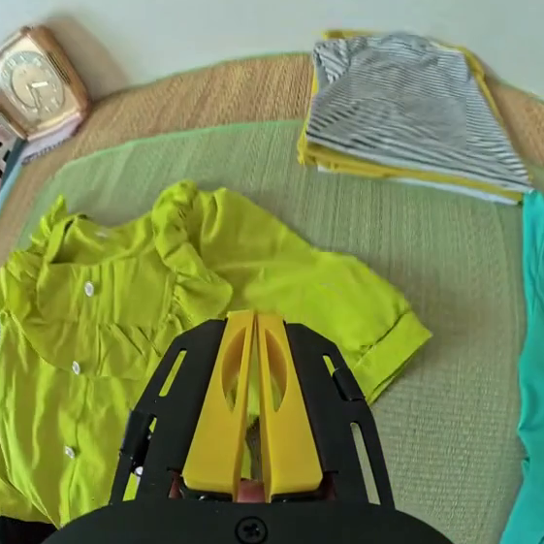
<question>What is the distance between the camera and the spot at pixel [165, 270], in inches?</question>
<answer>Maybe 13.7 inches.</answer>
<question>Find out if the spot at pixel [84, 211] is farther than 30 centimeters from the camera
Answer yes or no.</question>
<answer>Yes</answer>
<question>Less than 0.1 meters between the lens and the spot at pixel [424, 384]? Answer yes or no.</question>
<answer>No</answer>
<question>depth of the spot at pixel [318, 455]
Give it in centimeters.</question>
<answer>It's about 5.9 centimeters away.</answer>
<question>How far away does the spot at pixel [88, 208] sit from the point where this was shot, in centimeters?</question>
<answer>45.6 centimeters, roughly.</answer>
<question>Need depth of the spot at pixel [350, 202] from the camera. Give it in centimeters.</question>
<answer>Somewhere near 34.5 centimeters.</answer>
